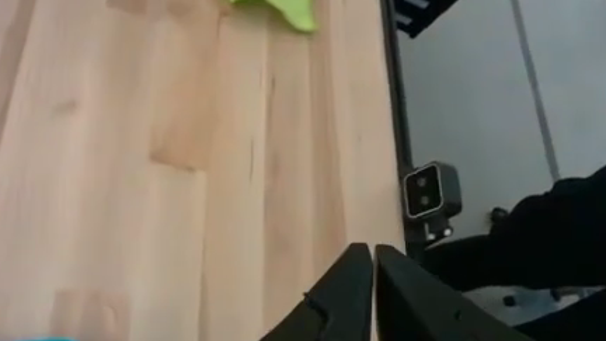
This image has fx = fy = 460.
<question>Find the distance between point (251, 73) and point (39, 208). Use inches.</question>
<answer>7.7 inches</answer>
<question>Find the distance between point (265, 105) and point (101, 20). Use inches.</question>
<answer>5.5 inches</answer>
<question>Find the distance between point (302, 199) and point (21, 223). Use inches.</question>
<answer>7.7 inches</answer>
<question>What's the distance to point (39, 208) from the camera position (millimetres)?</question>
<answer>287 millimetres</answer>
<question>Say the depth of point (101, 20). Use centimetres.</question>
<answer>35.0 centimetres</answer>
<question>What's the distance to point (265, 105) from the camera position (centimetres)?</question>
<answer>39.4 centimetres</answer>
